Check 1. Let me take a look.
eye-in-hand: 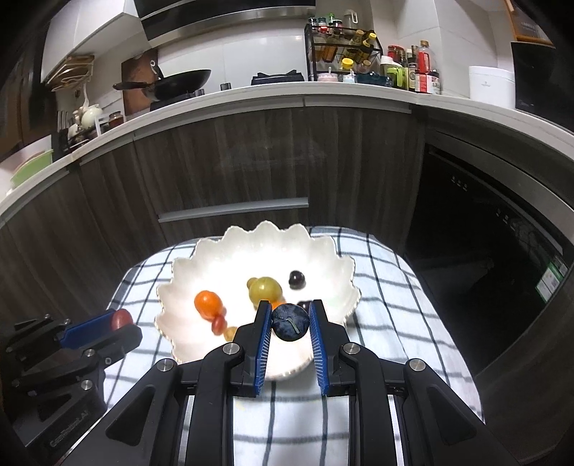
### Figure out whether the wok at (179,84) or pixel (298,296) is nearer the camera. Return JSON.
{"answer": "pixel (298,296)"}

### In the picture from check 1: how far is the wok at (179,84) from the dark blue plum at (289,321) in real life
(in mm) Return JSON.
{"answer_mm": 954}

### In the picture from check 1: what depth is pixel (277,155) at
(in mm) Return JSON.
{"answer_mm": 643}

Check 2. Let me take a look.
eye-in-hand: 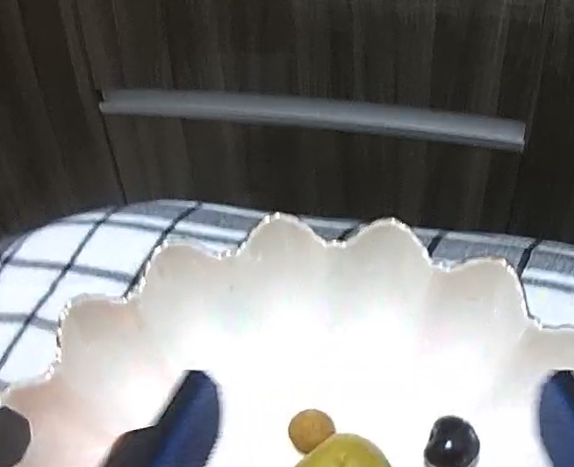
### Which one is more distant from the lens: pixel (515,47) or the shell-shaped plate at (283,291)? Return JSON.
{"answer": "pixel (515,47)"}

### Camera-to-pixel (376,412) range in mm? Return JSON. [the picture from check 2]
{"answer_mm": 271}

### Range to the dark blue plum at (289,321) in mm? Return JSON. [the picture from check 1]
{"answer_mm": 115}

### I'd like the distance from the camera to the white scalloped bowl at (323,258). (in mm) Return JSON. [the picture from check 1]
{"answer_mm": 347}

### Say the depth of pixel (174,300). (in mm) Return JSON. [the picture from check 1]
{"answer_mm": 293}

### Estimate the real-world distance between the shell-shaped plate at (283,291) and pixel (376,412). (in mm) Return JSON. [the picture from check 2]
{"answer_mm": 84}

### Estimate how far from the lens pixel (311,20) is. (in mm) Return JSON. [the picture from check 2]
{"answer_mm": 571}

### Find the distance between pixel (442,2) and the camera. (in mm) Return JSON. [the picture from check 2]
{"answer_mm": 509}

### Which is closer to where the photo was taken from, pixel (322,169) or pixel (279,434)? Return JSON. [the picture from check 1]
{"answer": "pixel (279,434)"}

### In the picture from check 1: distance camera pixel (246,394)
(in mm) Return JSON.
{"answer_mm": 64}

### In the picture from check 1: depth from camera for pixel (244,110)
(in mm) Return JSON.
{"answer_mm": 548}

